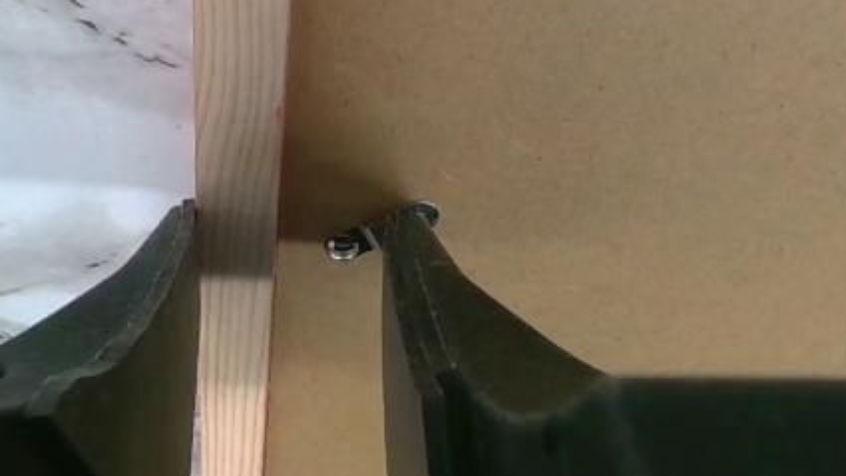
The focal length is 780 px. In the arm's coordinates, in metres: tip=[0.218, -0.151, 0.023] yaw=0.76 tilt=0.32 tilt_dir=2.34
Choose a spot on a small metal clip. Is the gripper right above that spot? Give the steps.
Small metal clip: pixel (345, 243)
Where the gripper would land: (308, 201)
Error right in the picture ≈ 0.008 m
Error up in the picture ≈ -0.010 m
Picture right, in the arm's axes = (cos(yaw), sin(yaw)) = (cos(0.76), sin(0.76)) = (0.725, 0.689)
Picture up, in the arm's axes = (-sin(yaw), cos(yaw)) = (-0.689, 0.725)
Move = error right × picture right + error up × picture up = 0.008 × (0.725, 0.689) + (-0.010) × (-0.689, 0.725) = (0.013, -0.002) m
Goal = tip + move = (0.218, -0.151) + (0.013, -0.002) = (0.231, -0.153) m
Length of the move = √(0.013² + (-0.002)²) = 0.013 m
Lined up (within 0.02 m)? 0.013 < 0.02, so yes
